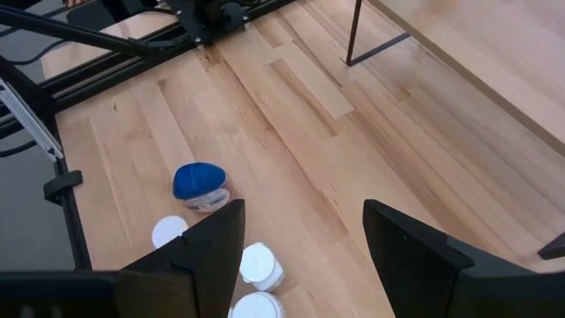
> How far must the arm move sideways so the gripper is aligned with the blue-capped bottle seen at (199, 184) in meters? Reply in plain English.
Just about 0.110 m to the left.
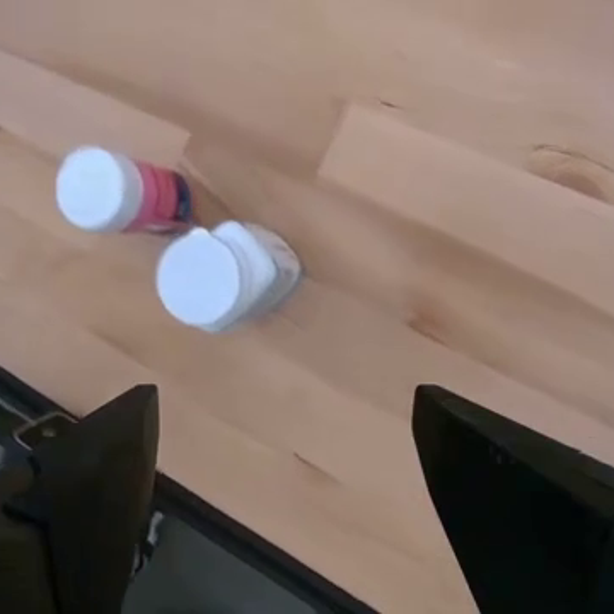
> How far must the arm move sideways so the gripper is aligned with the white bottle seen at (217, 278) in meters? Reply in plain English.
Just about 0.021 m to the left.
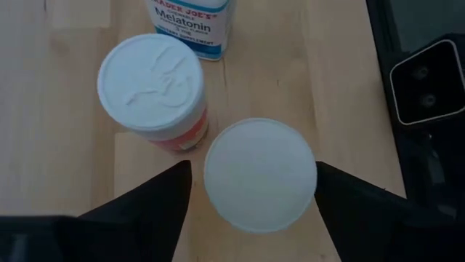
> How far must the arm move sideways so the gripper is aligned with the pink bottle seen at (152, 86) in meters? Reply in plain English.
Just about 0.039 m to the left.
